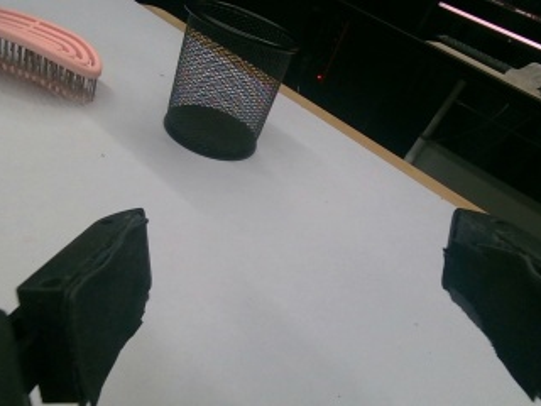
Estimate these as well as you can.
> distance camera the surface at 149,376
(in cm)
15 cm.
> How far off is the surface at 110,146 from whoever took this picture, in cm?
26 cm.
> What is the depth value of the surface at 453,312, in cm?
26 cm.
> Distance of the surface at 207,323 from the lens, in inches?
7 in.
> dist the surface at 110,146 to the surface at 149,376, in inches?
7 in.
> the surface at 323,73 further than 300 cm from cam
No.
